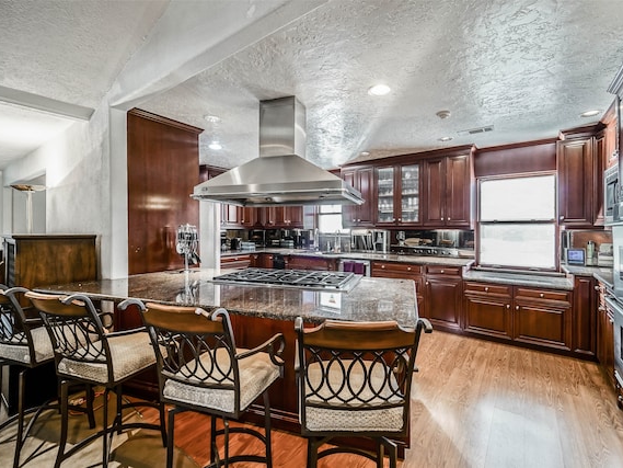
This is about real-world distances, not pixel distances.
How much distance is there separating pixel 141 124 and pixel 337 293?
2.49 m

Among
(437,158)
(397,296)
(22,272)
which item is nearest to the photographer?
(397,296)

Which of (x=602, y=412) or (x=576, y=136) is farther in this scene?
(x=576, y=136)

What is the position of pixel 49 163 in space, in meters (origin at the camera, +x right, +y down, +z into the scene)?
(-3.14, -0.84, 3.80)

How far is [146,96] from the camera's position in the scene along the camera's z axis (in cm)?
247

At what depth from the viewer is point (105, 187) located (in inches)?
108

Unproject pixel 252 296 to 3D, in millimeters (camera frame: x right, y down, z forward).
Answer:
(-380, 404, 2012)

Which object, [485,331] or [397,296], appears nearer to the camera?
[397,296]

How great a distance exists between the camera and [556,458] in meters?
1.78

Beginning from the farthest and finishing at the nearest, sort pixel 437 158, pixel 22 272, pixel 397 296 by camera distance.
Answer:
pixel 437 158 → pixel 22 272 → pixel 397 296

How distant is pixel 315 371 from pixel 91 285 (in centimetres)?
198

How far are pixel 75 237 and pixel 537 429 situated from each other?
3.85 metres

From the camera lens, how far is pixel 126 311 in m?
2.55

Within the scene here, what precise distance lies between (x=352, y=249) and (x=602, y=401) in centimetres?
378

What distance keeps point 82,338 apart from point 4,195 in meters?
6.00

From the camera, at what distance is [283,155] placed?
265cm

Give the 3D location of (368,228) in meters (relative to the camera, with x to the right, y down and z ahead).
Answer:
(0.96, -0.09, 5.15)

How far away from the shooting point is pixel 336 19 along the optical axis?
1667mm

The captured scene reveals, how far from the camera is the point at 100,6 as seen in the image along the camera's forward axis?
1877 mm

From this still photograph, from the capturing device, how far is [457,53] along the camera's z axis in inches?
77.5

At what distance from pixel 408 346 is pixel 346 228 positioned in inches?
177

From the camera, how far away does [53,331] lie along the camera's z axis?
1.61 meters

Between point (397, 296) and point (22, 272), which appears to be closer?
point (397, 296)
